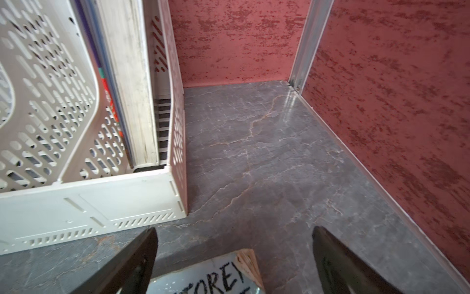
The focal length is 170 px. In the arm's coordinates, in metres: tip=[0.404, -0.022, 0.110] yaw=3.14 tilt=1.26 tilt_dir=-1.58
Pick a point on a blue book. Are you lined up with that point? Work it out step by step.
Blue book: pixel (211, 277)
Going straight down, the gripper lands at: (231, 264)
Error right in the picture ≈ -0.016 m
Error up in the picture ≈ -0.007 m
Picture right, in the arm's axes = (cos(yaw), sin(yaw)) = (cos(3.14), sin(3.14)) = (-1.000, 0.002)
Picture up, in the arm's axes = (-sin(yaw), cos(yaw)) = (-0.002, -1.000)
Move = error right · picture right + error up · picture up = -0.016 · (-1.000, 0.002) + (-0.007) · (-0.002, -1.000) = (0.016, 0.007) m
Target = tip + move = (0.404, -0.022) + (0.016, 0.007) = (0.420, -0.015) m
Distance to move = √(0.016² + 0.007²) = 0.017 m
Lined up (within 0.02 m)? 0.017 < 0.02, so yes
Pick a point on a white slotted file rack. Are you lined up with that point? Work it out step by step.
White slotted file rack: pixel (83, 204)
Going straight down, the gripper lands at: (231, 264)
Error right in the picture ≈ -0.126 m
Error up in the picture ≈ 0.034 m
Picture right, in the arm's axes = (cos(yaw), sin(yaw)) = (cos(3.14), sin(3.14)) = (-1.000, 0.002)
Picture up, in the arm's axes = (-sin(yaw), cos(yaw)) = (-0.002, -1.000)
Move = error right · picture right + error up · picture up = -0.126 · (-1.000, 0.002) + 0.034 · (-0.002, -1.000) = (0.126, -0.034) m
Target = tip + move = (0.404, -0.022) + (0.126, -0.034) = (0.530, -0.056) m
Distance to move = √(0.126² + (-0.034)²) = 0.131 m
Lined up (within 0.02 m)? 0.131 ≥ 0.02, so no
